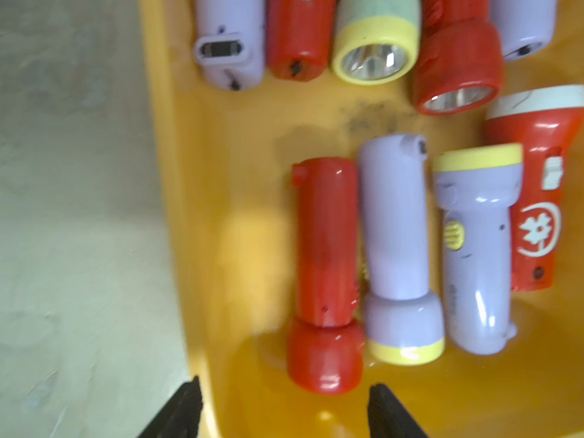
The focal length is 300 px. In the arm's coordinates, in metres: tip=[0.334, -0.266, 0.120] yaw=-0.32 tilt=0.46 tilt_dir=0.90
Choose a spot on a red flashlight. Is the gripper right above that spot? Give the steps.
Red flashlight: at (325, 330)
Where the gripper would land: (264, 312)
Offset right in the picture ≈ 0.033 m
Offset up in the picture ≈ -0.003 m
Picture right, in the arm's axes = (cos(yaw), sin(yaw)) = (cos(-0.32), sin(-0.32)) = (0.949, -0.315)
Picture up, in the arm's axes = (-sin(yaw), cos(yaw)) = (0.315, 0.949)
Move = offset right · picture right + offset up · picture up = 0.033 · (0.949, -0.315) + (-0.003) · (0.315, 0.949) = (0.030, -0.013) m
Target = tip + move = (0.334, -0.266) + (0.030, -0.013) = (0.364, -0.279) m
Distance to move = √(0.030² + (-0.013)²) = 0.033 m
Lined up (within 0.02 m)? 0.033 ≥ 0.02, so no
